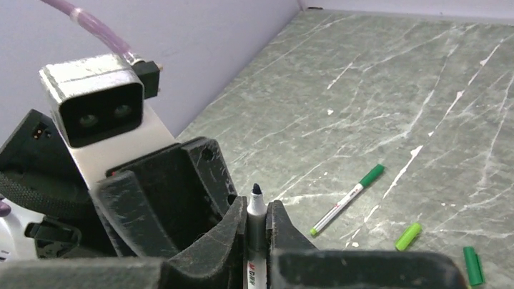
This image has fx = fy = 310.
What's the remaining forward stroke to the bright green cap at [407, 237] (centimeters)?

9.9

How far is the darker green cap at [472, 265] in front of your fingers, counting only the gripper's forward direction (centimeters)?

5.4

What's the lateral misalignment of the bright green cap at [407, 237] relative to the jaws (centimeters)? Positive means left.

-16.9

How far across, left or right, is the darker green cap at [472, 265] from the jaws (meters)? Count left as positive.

-0.220

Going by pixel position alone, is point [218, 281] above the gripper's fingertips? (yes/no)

No

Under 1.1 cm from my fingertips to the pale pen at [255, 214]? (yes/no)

No

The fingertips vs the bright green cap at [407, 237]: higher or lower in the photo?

Higher

